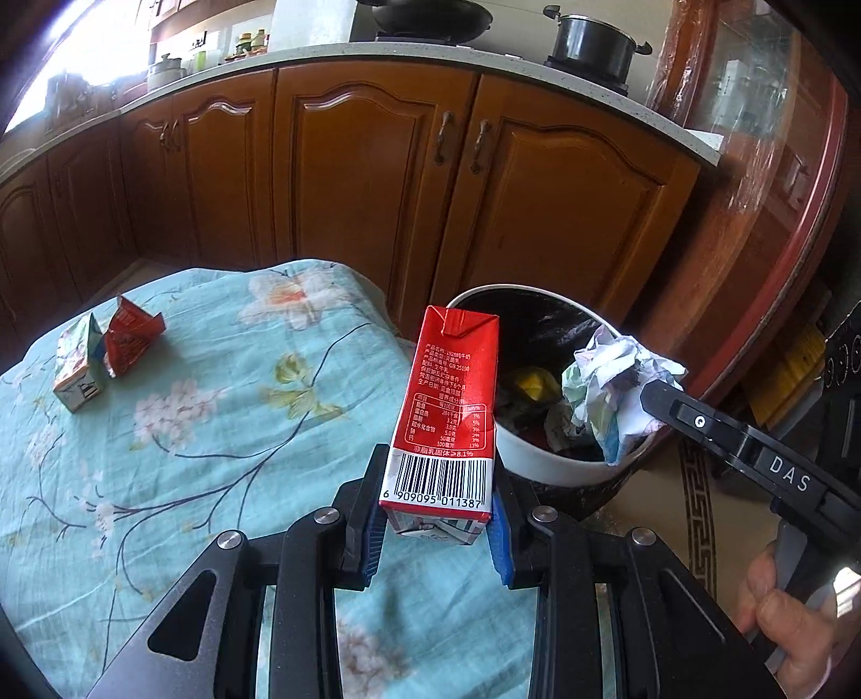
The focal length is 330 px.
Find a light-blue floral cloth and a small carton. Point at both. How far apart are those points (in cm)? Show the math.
Light-blue floral cloth: at (264, 399), depth ≈ 20.2 cm
Small carton: at (437, 482), depth ≈ 9.3 cm
Offset in the image plane ≈ 11.7 cm
Depth offset = 20.2 - 9.3 = 10.9 cm
Total distance = sqrt(offset in the image plane^2 + depth offset^2) = sqrt(11.7^2 + 10.9^2) = 16.0 cm
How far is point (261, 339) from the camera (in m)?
0.237
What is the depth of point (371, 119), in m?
0.511
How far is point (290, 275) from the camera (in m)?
0.299
